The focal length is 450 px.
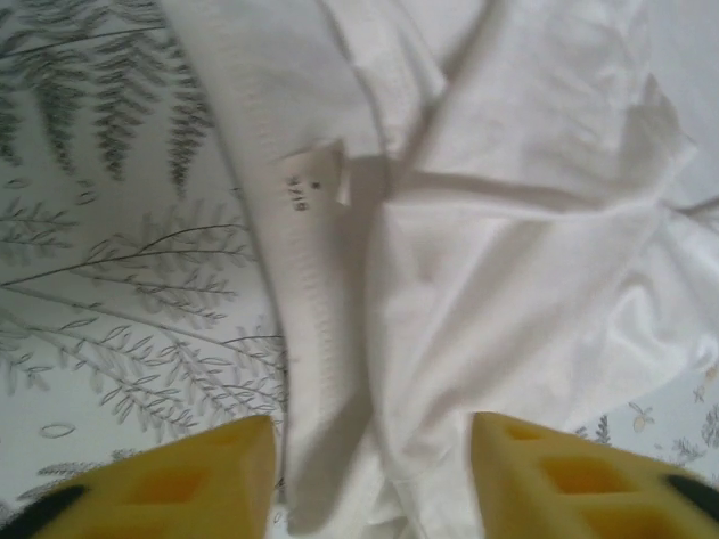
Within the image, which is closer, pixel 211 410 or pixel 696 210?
pixel 211 410

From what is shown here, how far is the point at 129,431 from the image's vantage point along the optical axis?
137 millimetres

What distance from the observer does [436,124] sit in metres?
0.175

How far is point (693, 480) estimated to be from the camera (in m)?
0.062

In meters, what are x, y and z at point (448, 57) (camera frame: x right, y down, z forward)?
(0.036, -0.085, 0.176)

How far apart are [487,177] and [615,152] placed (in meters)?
0.080

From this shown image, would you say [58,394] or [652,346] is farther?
[652,346]

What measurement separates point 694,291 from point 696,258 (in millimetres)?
18

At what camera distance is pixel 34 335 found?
12.7 cm

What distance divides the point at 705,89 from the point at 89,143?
29.8 cm

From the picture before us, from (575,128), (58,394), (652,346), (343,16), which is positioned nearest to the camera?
(58,394)

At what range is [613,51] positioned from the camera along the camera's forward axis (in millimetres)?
212

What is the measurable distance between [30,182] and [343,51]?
108 mm

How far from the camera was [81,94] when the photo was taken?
130mm

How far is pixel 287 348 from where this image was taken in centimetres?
15.5

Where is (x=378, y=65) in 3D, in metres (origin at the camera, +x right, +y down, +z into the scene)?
(0.007, -0.076, 0.165)

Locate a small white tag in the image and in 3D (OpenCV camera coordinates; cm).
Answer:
(316, 181), at (-1.5, -3.1, 15.7)

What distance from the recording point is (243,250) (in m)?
0.148
